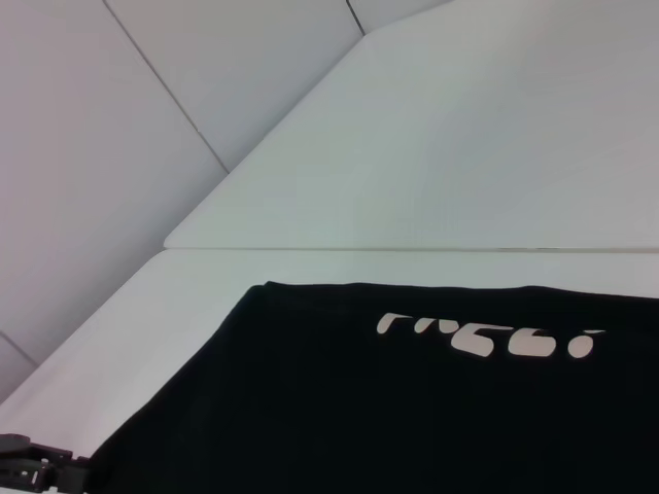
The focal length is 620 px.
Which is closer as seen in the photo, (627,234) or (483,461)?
(483,461)

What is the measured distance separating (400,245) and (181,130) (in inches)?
19.92

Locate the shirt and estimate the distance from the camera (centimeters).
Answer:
(412, 413), 37.8 centimeters

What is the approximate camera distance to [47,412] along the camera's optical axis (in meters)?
0.657

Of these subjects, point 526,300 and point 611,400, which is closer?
point 611,400

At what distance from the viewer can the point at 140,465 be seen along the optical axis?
0.486 meters

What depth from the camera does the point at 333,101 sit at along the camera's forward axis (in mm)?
961

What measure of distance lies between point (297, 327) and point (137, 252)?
0.463m

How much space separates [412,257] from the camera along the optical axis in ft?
1.706

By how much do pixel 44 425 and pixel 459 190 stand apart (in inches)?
18.64

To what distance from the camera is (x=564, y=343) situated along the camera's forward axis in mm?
359

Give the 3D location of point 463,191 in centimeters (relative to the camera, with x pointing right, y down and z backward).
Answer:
(11.4, -5.1, -55.8)

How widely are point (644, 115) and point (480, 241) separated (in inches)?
6.64

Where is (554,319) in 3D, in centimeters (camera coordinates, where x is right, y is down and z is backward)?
(13.3, 4.3, -38.3)

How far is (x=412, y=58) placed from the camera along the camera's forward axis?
3.003 ft

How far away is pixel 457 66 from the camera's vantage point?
800 millimetres

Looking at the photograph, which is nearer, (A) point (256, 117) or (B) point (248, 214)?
(B) point (248, 214)

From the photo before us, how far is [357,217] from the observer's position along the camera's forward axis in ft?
2.055
